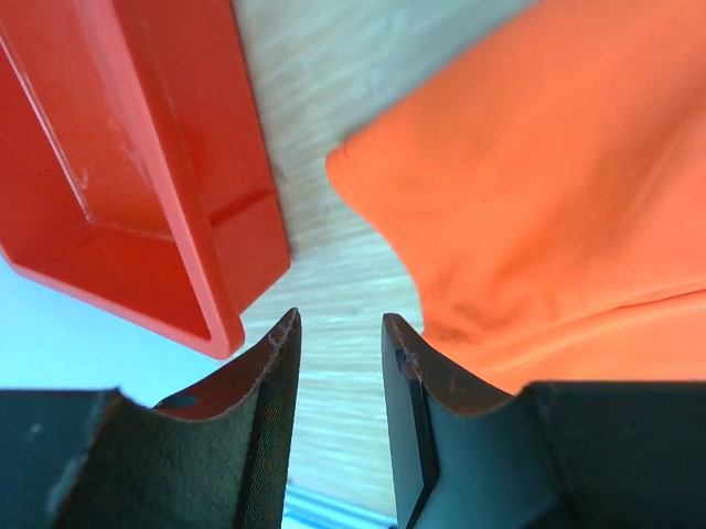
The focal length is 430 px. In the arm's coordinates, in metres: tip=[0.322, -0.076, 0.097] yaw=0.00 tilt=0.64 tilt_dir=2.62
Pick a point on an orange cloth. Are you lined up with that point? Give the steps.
Orange cloth: pixel (533, 184)
Where the gripper would land if lowered vertically: (442, 223)
Error right in the image ≈ 0.037 m
Error up in the image ≈ 0.029 m
Image right, in the arm's axes = (cos(yaw), sin(yaw)) = (cos(0.00), sin(0.00)) = (1.000, 0.000)
Image up, in the arm's axes = (-sin(yaw), cos(yaw)) = (0.000, 1.000)
Move = error right × image right + error up × image up = 0.037 × (1.000, 0.000) + 0.029 × (0.000, 1.000) = (0.037, 0.029) m
New position = tip + move = (0.322, -0.076) + (0.037, 0.029) = (0.359, -0.047) m
Distance to move = √(0.037² + 0.029²) = 0.047 m
Lined up (within 0.02 m)? 0.047 ≥ 0.02, so no
